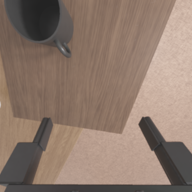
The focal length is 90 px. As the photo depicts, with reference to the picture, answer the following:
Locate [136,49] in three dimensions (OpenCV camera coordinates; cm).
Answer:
(10.3, -12.4, 26.2)

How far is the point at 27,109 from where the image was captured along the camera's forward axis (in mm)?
318

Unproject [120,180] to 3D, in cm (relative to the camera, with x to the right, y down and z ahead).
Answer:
(39.5, 142.7, 164.5)

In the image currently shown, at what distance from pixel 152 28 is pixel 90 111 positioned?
0.933 feet

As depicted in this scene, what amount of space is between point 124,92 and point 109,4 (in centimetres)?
22.4

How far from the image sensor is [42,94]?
0.30 meters

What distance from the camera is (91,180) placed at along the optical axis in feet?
5.40

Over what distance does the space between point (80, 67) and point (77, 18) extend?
0.12 m

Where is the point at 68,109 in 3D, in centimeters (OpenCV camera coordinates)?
(-10.1, 4.7, 32.5)

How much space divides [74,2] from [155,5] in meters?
0.18

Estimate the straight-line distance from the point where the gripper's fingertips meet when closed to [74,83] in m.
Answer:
0.20

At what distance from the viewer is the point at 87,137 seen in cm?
123.7

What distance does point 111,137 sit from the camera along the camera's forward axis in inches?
49.28

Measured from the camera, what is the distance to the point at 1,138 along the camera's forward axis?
0.37 meters

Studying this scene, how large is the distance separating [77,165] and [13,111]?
1561 millimetres

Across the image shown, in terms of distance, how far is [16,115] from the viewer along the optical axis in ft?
1.07

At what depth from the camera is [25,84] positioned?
0.924ft

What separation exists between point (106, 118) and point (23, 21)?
1.119 ft

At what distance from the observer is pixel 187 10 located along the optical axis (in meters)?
0.77
